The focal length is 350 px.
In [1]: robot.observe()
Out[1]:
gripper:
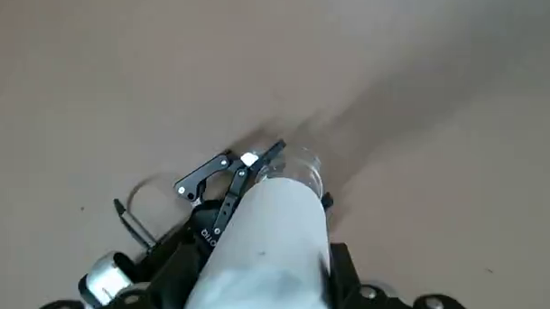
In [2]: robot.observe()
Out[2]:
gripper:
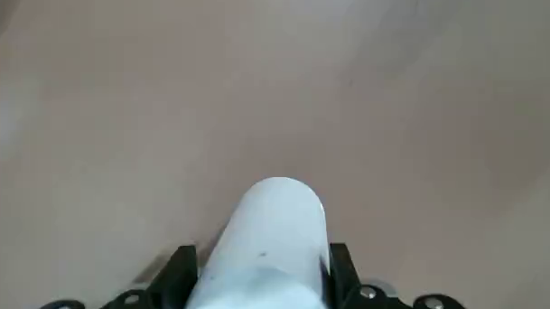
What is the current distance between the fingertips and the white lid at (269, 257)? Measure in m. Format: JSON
{"answer_m": 0.038}

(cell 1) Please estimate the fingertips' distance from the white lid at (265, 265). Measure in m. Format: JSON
{"answer_m": 0.039}

